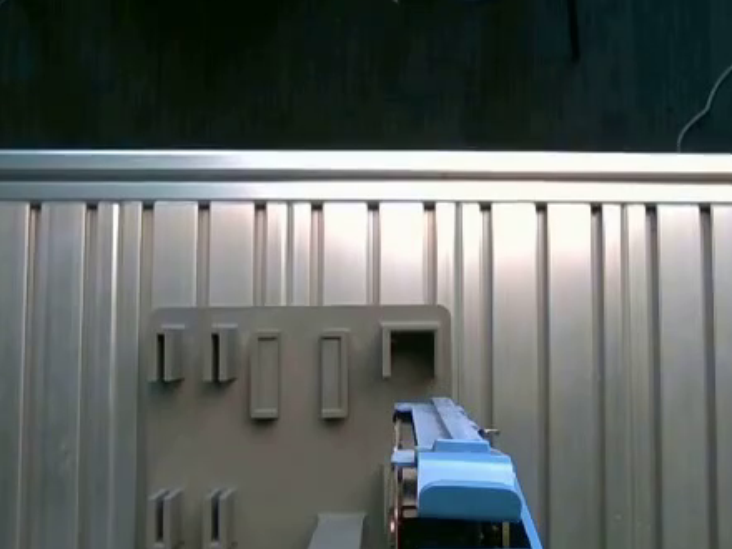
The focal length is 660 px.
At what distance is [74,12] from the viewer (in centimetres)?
132.6

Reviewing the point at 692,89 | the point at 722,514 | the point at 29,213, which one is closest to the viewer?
the point at 722,514

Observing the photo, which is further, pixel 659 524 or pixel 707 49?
pixel 707 49

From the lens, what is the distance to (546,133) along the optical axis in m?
1.256

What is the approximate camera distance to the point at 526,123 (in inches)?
49.61

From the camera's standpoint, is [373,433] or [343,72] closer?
[373,433]

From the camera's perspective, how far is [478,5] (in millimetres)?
1286

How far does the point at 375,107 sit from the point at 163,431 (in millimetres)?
944

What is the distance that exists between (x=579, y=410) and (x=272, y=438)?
0.213 m

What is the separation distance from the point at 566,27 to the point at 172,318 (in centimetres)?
109.8

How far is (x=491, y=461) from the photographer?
118 mm

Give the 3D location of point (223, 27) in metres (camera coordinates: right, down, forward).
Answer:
(-0.273, -0.477, 1.310)

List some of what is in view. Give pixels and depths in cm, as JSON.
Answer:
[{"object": "grey fixture plate", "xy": [296, 445], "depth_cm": 44.4}, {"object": "disk", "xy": [461, 544], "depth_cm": 10.8}]

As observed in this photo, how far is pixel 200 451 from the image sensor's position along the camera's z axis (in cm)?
44.8

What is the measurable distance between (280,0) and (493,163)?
993 mm

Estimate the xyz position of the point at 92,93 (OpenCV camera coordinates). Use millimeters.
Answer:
(-523, -345, 1308)

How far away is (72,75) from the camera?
1314 millimetres

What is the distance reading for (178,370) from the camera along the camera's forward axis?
17.41 inches
